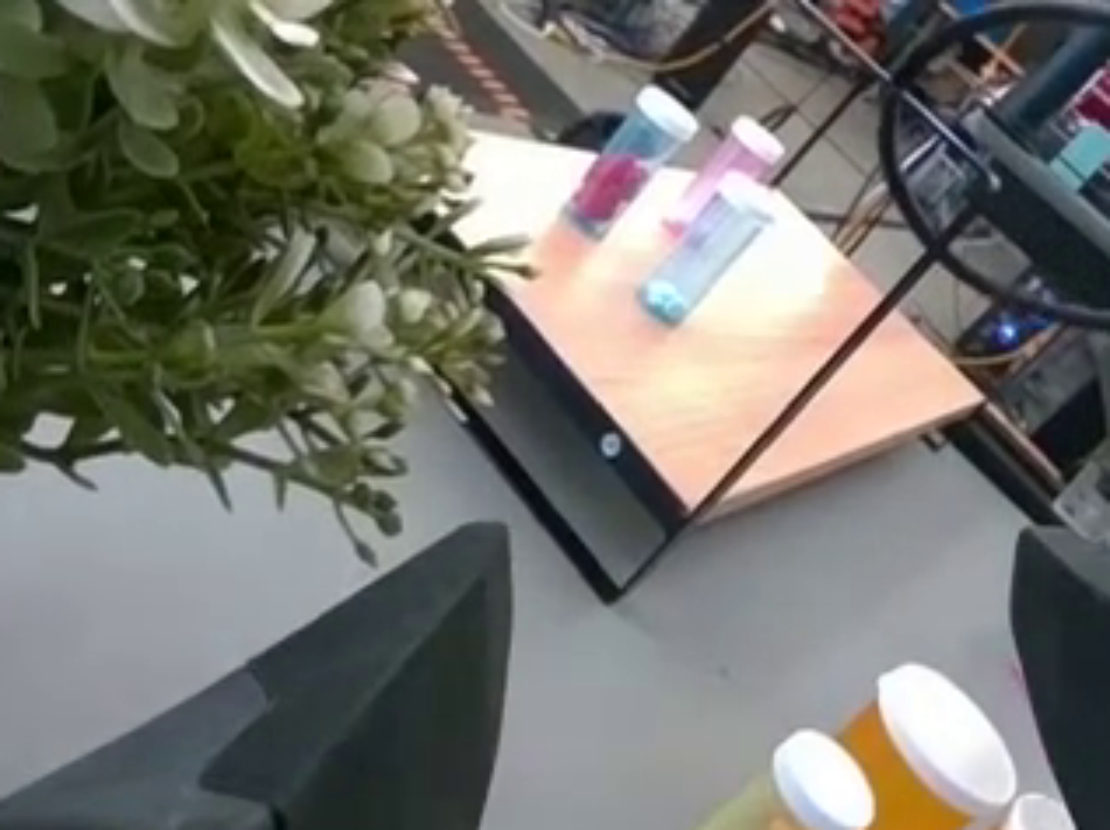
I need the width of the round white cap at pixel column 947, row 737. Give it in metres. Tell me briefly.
Approximately 0.042m.
